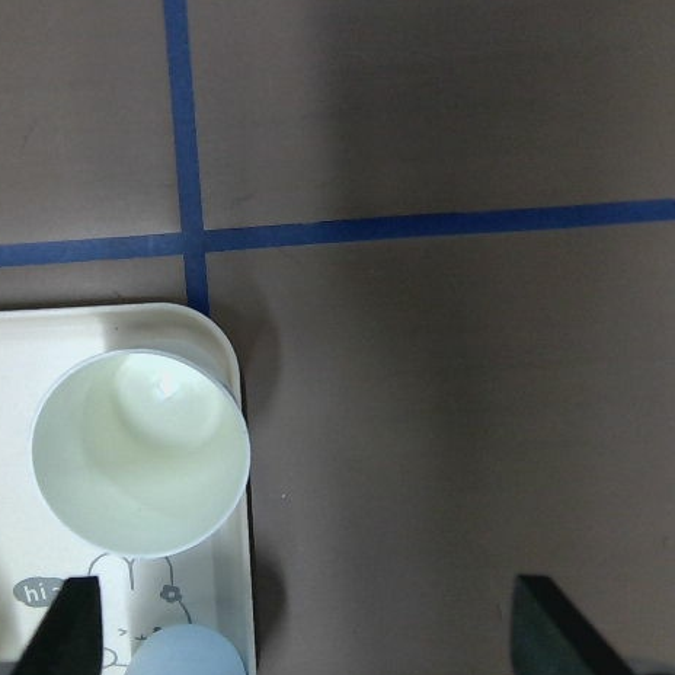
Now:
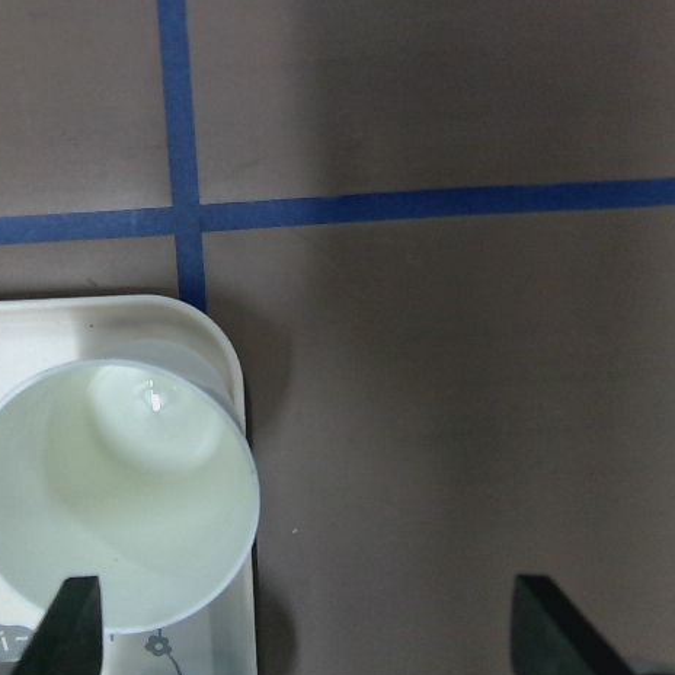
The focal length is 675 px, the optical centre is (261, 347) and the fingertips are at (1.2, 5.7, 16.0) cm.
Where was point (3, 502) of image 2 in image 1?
[51, 463]
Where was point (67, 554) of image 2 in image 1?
[100, 506]
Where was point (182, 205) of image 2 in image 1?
[189, 231]
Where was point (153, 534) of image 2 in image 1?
[167, 492]
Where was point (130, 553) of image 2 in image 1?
[149, 505]
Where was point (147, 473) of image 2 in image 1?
[162, 447]
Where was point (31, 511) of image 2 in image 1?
[74, 471]
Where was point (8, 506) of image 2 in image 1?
[54, 467]
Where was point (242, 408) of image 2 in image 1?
[238, 393]
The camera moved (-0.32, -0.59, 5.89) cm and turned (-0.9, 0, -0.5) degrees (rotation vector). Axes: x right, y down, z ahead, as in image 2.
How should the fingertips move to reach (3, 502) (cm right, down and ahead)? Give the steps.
In image 1: (51, 463)
Lens distortion: small
Corrected for the turn = (51, 463) rotated by (0.9, 0, 0.5) degrees = (51, 450)
Shift in y = 450 - 502 = -52 px
Pixels from centre = 450 - 347 = 103 px
Depth = (focal length * move down - pixels from centre * move ahead) / shift = (675 * (-0.59) - 103 * 5.89) / (-52) = (-398.25 - 606.67) / (-52) = -1004.92 / (-52) = 19.3 cm
Right of the camera = (x - centre x) * depth / focal length = (3 - 261) * 19.3 / 675 = -7.4 cm
Down from the camera = (y - centre y) * depth / focal length = (502 - 347) * 19.3 / 675 = 4.4 cm
Offset = (right, down, depth) - fingertips = (-7.4, 4.4, 19.3) - (1.2, 5.7, 16.0) = (-8.6, -1.3, 3.3) cm
If I closed now, would that point be between the fingertips? no
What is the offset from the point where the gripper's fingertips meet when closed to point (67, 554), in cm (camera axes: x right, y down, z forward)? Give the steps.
In image 1: (100, 506)
Lens distortion: small
Corrected for the turn = (100, 506) rotated by (0.9, 0, 0.5) degrees = (99, 493)
Shift in y = 493 - 554 = -61 px
Pixels from centre = 493 - 347 = 146 px
Depth = (focal length * move down - pixels from centre * move ahead) / shift = (675 * (-0.59) - 146 * 5.89) / (-61) = (-398.25 - 859.94) / (-61) = -1258.19 / (-61) = 20.6 cm
Right of the camera = (x - centre x) * depth / focal length = (67 - 261) * 20.6 / 675 = -5.9 cm
Down from the camera = (y - centre y) * depth / focal length = (554 - 347) * 20.6 / 675 = 6.3 cm
Offset = (right, down, depth) - fingertips = (-5.9, 6.3, 20.6) - (1.2, 5.7, 16.0) = (-7.1, 0.6, 4.6) cm
If I closed now, would that point be between the fingertips? no
